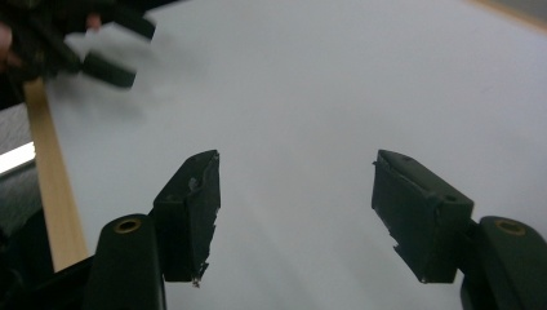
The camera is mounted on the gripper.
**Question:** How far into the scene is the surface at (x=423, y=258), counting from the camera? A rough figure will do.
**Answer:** 72 millimeters.

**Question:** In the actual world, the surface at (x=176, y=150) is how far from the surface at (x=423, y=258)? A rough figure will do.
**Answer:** 222 millimeters.

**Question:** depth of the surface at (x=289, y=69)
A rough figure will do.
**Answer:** 309 millimeters.

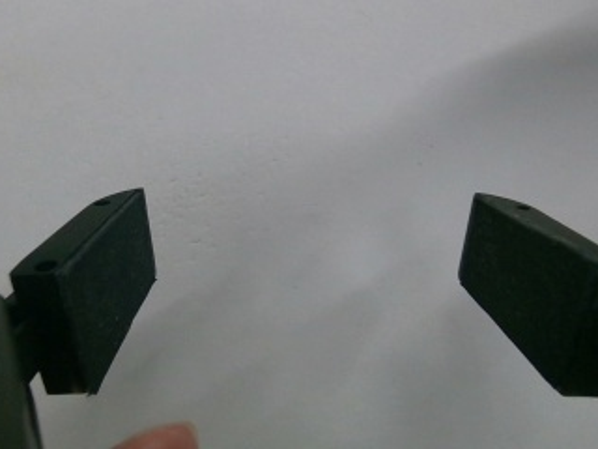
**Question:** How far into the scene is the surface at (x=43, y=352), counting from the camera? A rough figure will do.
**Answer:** 69 millimeters.

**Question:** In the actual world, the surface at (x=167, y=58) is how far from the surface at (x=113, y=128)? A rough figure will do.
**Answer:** 45 millimeters.

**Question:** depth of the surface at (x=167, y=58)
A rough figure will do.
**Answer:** 177 millimeters.

